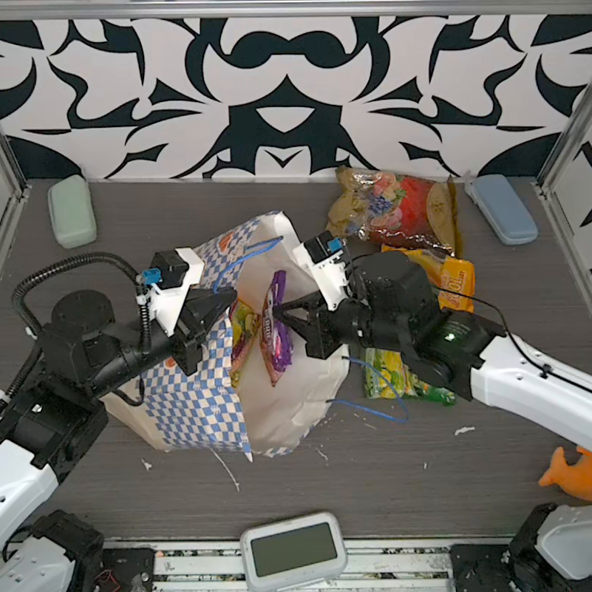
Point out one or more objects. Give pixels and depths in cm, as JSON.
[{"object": "gold fruit gummy bag", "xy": [366, 205], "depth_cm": 114.2}, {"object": "white digital timer", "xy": [279, 557], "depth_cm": 73.5}]
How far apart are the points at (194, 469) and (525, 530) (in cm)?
45.6
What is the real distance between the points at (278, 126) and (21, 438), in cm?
82.4
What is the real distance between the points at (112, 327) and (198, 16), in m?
0.671
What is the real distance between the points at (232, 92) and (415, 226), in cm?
44.5
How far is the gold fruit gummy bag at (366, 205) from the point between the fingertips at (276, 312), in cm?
45.7
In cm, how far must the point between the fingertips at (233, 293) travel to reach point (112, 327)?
19.4
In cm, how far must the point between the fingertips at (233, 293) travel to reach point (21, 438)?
27.9
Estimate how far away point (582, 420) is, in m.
0.486
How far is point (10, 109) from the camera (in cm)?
114.2
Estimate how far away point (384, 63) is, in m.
1.066
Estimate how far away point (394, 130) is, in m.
1.177
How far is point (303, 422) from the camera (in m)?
0.755
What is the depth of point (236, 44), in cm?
103.7
